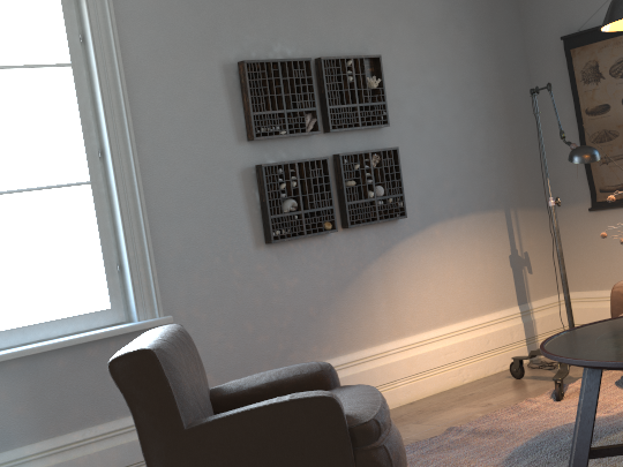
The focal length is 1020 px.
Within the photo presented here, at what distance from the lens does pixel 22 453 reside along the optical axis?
4337mm

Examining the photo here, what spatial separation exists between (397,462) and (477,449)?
3.47 ft

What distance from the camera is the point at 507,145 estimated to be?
6683 millimetres

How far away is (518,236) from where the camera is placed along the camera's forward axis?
667cm

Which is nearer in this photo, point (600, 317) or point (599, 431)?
point (599, 431)

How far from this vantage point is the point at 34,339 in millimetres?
4478

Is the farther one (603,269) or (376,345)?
(603,269)

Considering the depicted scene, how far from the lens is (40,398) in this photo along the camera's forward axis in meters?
4.44

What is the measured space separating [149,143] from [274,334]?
119 centimetres

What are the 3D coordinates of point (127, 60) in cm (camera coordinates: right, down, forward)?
(-89, -83, 488)

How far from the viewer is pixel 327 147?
567cm

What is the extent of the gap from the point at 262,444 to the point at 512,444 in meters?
1.50

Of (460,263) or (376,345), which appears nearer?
(376,345)

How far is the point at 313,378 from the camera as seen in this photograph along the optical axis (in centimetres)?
406

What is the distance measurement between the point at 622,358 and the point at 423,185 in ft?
8.81

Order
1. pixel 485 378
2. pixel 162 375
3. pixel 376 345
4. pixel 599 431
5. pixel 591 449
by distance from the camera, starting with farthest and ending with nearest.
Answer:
pixel 485 378 > pixel 376 345 > pixel 599 431 > pixel 591 449 > pixel 162 375

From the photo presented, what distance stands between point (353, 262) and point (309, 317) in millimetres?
449

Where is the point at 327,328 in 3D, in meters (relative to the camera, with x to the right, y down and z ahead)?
(0.08, 0.51, 5.55)

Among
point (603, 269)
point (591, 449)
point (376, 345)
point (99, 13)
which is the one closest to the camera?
point (591, 449)

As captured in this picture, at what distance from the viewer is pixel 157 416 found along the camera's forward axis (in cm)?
342

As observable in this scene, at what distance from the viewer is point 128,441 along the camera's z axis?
4.66 meters

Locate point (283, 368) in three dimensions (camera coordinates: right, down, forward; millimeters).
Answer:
(-116, 548, 4157)

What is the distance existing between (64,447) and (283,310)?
4.63ft
